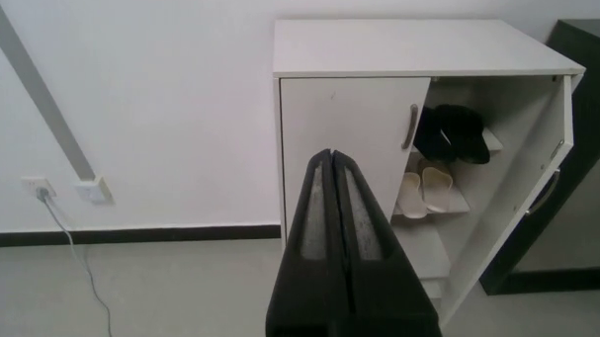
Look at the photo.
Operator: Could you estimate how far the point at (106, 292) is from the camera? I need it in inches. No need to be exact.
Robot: 47 in.
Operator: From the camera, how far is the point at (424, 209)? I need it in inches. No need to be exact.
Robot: 37 in.
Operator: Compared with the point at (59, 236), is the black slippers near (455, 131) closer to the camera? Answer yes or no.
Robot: Yes.
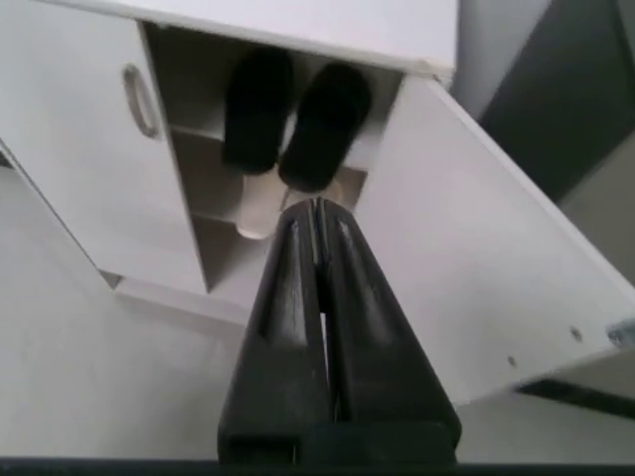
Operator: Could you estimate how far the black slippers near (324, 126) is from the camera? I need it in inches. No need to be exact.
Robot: 26 in.
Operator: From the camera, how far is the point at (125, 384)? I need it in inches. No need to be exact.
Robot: 42 in.
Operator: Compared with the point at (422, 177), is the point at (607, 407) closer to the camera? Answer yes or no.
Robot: No.
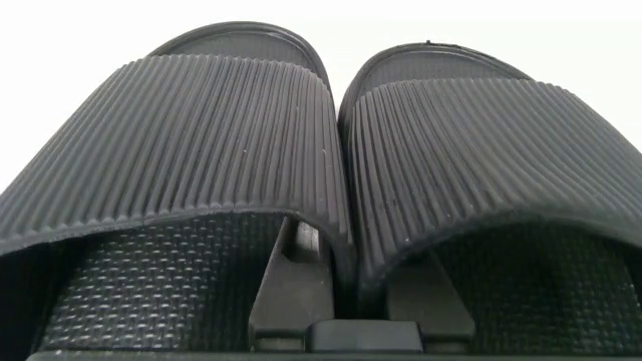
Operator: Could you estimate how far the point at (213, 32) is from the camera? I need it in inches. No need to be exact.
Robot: 6 in.
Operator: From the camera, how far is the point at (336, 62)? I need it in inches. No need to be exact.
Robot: 9 in.
